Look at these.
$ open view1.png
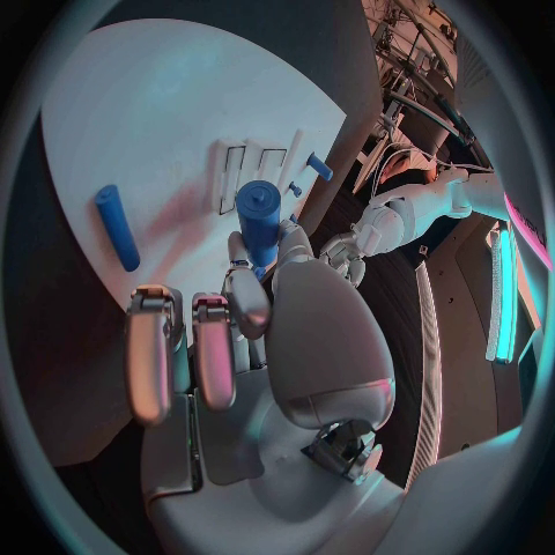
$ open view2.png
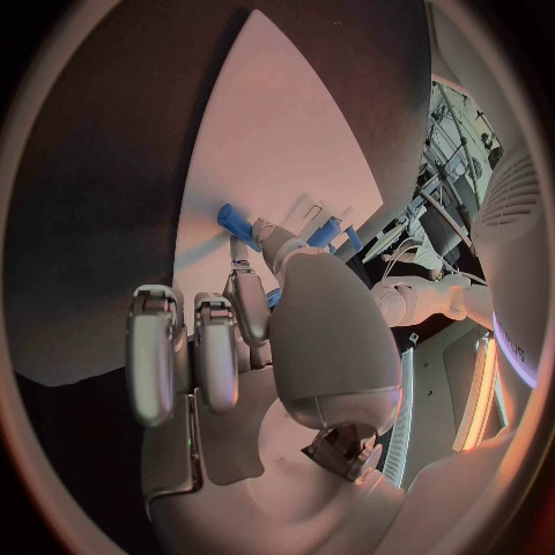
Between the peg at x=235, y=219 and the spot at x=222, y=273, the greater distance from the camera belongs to the spot at x=222, y=273.
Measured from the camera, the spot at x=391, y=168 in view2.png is 196 millimeters away.
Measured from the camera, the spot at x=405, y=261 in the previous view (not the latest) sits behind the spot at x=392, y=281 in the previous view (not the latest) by 430 millimeters.
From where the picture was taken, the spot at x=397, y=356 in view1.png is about 1100 millimeters away.
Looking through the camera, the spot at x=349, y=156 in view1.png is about 445 millimeters away.
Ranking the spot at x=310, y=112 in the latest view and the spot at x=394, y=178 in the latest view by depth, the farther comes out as the spot at x=394, y=178 in the latest view.
